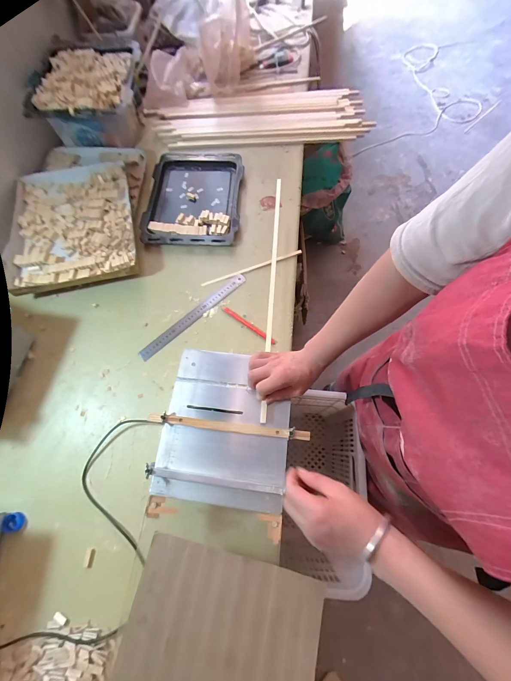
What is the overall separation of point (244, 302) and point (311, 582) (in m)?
0.56

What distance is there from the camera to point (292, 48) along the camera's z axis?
1.14 meters

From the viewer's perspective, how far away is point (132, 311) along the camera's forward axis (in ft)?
2.32

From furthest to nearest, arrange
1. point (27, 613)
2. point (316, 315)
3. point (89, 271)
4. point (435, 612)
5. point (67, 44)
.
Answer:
point (316, 315)
point (67, 44)
point (89, 271)
point (27, 613)
point (435, 612)

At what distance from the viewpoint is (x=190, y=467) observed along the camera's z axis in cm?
48.4

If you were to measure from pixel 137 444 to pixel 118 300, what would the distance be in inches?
14.41

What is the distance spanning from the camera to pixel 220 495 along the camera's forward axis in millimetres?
463

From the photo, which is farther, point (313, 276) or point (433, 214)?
point (313, 276)

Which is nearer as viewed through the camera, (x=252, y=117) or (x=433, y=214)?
(x=433, y=214)

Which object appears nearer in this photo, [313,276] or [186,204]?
[186,204]

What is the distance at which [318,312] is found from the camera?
4.771 feet

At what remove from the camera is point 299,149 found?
2.998 feet

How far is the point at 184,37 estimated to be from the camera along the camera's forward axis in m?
1.03

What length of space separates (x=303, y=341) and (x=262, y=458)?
96.0cm

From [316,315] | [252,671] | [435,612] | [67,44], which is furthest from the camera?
[316,315]

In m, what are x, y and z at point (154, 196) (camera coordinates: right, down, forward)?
(-0.305, -0.435, 0.830)

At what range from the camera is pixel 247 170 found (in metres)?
0.87

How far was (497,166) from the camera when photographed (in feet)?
0.76

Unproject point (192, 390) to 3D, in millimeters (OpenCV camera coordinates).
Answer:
(-123, 98, 535)

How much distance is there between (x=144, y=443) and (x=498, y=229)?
644mm

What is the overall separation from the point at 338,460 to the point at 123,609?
0.59 m

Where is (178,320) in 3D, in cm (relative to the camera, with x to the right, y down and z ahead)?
(-19.4, -5.0, 69.4)

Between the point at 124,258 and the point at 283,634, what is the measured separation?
0.80 meters
